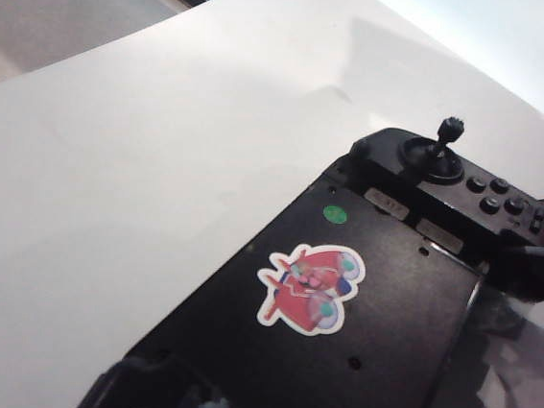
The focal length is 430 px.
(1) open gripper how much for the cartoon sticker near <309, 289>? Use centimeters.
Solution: 3.4 centimeters.
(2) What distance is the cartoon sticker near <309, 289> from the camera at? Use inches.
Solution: 6.1 inches.
